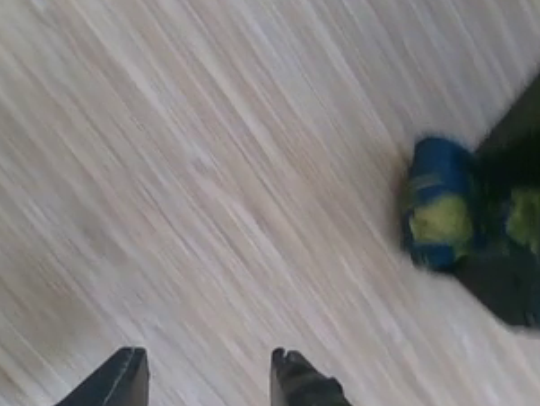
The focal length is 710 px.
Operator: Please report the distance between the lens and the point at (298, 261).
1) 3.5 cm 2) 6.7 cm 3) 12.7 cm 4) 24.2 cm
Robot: 4
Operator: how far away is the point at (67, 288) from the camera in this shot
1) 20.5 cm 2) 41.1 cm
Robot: 1
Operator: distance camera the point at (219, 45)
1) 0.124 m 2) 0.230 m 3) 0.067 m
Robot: 2
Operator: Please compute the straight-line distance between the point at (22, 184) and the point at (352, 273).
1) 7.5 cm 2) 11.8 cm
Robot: 2
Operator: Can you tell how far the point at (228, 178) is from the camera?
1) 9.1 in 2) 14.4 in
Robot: 1
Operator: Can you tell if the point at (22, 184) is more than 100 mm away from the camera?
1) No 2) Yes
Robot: 2
